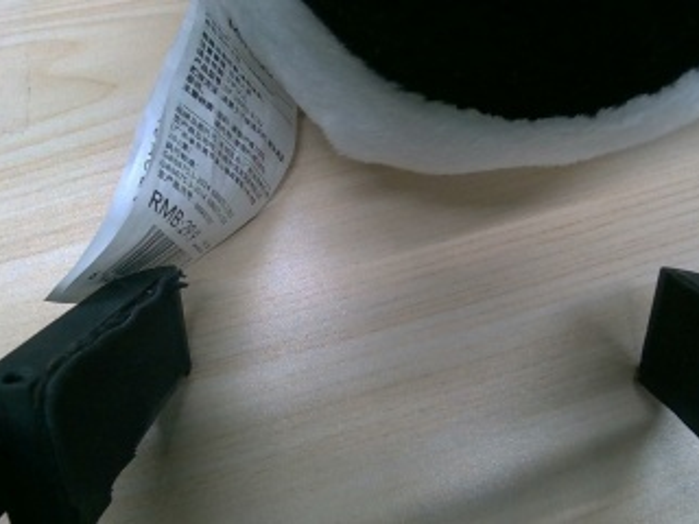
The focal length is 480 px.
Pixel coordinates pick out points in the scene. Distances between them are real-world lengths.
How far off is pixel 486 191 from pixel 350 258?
0.038 m

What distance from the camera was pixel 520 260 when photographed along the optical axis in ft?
0.353

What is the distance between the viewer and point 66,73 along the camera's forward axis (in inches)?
5.49

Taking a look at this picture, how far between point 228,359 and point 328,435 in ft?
0.087

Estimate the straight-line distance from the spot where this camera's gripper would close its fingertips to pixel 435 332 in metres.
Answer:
0.014

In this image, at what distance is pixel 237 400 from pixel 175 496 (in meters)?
0.020

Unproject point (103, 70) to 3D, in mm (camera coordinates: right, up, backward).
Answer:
(-70, 55, -139)

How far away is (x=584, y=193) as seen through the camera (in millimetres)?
115

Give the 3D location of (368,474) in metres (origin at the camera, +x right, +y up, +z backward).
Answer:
(0.004, -0.041, -0.090)

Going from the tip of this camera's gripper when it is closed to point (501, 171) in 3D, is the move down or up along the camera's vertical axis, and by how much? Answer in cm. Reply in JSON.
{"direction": "up", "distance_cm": 3.1}

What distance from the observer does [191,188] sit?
0.094 m

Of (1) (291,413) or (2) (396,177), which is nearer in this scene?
(1) (291,413)

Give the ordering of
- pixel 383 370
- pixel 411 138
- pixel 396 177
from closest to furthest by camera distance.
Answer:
pixel 411 138 → pixel 383 370 → pixel 396 177

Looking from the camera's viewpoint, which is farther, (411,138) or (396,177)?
(396,177)

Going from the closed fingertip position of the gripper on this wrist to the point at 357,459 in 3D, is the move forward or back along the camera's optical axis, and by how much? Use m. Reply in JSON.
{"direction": "back", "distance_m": 0.022}

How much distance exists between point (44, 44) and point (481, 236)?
13.9 centimetres

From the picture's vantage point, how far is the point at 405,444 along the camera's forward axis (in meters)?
0.092

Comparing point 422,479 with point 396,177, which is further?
point 396,177

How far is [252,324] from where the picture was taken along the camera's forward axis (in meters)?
0.104

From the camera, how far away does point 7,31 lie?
0.148m

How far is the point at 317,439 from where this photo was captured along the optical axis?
0.305ft

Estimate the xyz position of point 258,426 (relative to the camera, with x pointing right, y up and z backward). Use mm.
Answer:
(-18, -33, -95)

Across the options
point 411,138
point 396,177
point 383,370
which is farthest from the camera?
point 396,177

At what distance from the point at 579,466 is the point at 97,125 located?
0.142m

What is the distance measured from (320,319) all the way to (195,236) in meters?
0.031

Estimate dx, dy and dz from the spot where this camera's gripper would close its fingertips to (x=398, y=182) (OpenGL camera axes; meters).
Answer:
(-0.003, 0.028, -0.006)

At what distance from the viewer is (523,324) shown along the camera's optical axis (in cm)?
10.1
